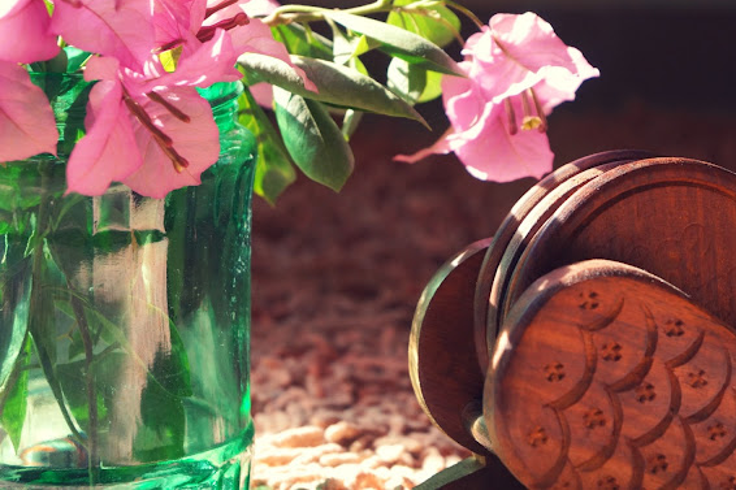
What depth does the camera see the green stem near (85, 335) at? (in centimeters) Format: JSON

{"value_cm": 47.7}

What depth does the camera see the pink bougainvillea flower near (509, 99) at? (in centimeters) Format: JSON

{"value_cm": 49.9}

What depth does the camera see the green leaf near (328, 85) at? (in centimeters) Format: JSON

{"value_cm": 47.9}

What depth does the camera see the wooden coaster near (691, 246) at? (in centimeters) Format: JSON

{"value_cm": 48.2}

